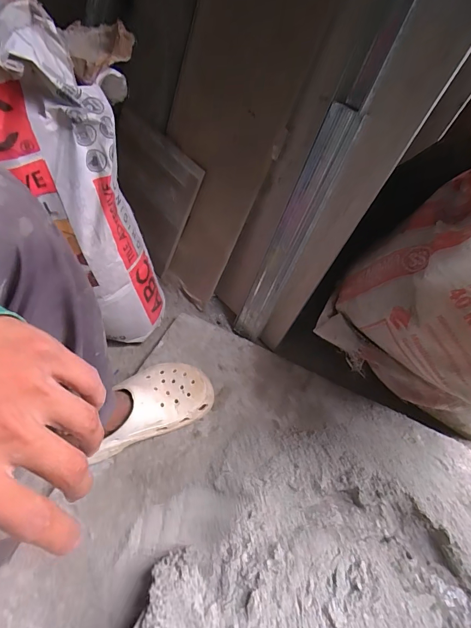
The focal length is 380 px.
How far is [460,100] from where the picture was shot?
45.1 cm

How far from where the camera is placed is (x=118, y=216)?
539 mm

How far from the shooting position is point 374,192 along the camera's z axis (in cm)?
51.6

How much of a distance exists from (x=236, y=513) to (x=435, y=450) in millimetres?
331

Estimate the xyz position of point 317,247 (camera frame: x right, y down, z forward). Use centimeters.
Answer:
(12.8, -10.3, 59.3)

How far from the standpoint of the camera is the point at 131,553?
536 millimetres

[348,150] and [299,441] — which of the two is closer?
[348,150]

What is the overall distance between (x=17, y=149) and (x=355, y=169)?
0.412 m

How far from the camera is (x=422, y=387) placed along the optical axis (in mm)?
555

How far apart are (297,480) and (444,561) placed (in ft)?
0.715

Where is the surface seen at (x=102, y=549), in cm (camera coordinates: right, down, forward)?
(-18.9, 33.6, 54.2)

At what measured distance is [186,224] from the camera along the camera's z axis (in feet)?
2.398

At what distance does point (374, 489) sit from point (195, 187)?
565mm

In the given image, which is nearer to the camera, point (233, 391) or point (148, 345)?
point (233, 391)

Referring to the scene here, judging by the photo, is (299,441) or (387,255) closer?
(387,255)

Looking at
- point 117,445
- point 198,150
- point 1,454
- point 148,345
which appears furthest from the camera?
point 148,345

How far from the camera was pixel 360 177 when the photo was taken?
1.671ft

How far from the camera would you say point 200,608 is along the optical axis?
1.540ft

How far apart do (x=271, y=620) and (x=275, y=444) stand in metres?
0.215

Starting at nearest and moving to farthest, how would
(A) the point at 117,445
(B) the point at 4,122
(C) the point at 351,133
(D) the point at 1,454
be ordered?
(D) the point at 1,454 < (B) the point at 4,122 < (C) the point at 351,133 < (A) the point at 117,445

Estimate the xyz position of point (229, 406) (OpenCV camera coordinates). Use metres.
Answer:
(-0.010, 0.158, 0.650)

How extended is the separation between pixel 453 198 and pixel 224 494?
526 mm

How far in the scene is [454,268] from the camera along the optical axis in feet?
1.384
